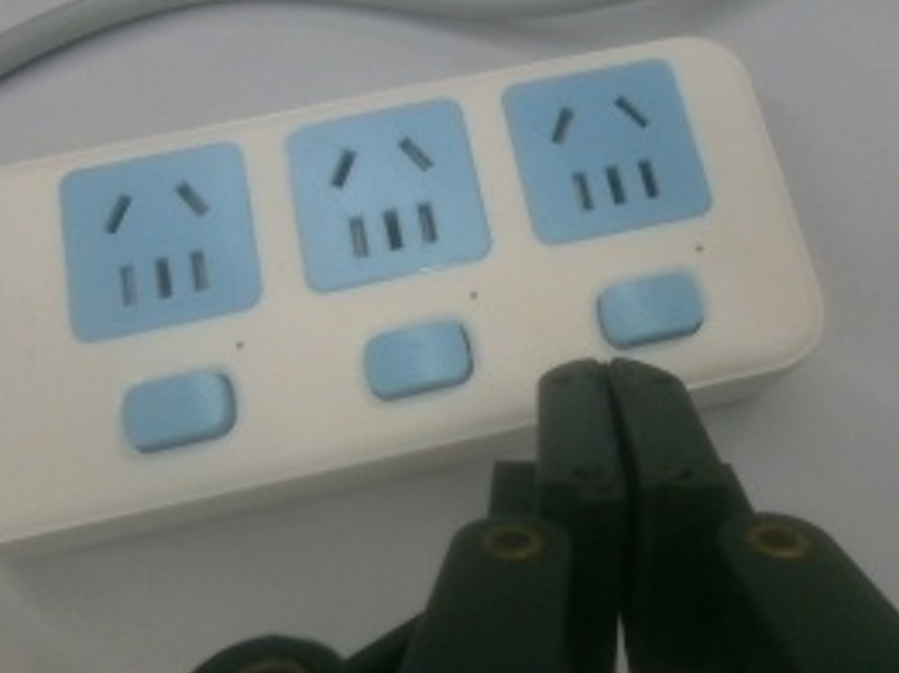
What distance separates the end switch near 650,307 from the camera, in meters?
I'd estimate 0.134 meters.

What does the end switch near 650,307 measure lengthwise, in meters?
close to 0.019 meters

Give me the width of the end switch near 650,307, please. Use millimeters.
I'd say 11 millimeters.

